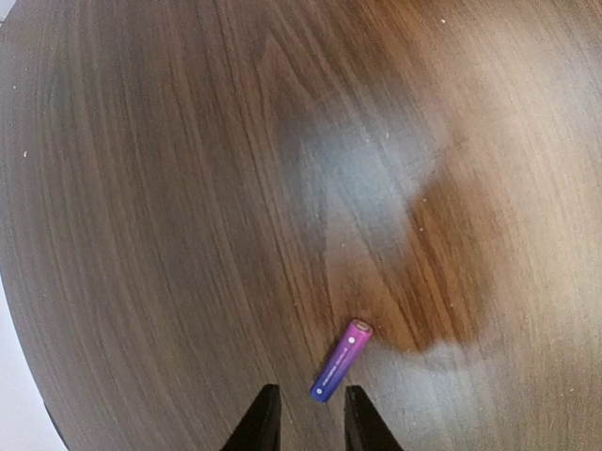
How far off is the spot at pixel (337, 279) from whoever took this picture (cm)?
approx. 13.4cm

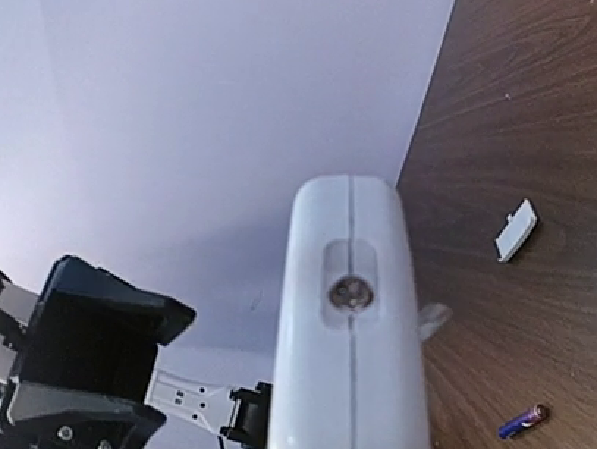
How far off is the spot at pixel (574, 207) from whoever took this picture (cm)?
approx. 32.5cm

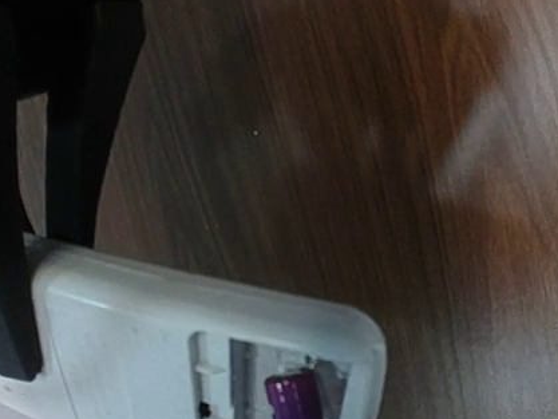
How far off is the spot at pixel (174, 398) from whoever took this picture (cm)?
approx. 8.4cm

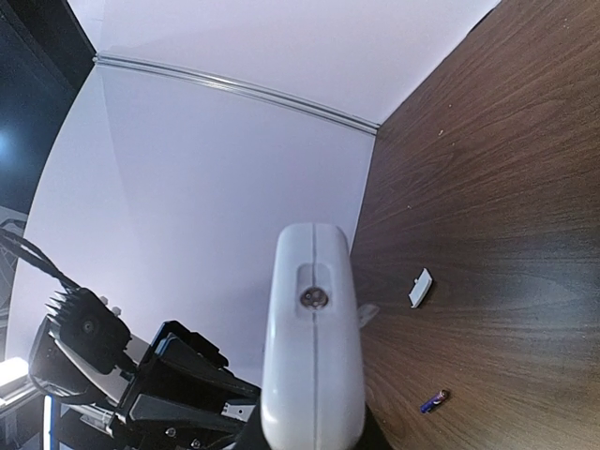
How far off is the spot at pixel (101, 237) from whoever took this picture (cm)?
approx. 74.6cm

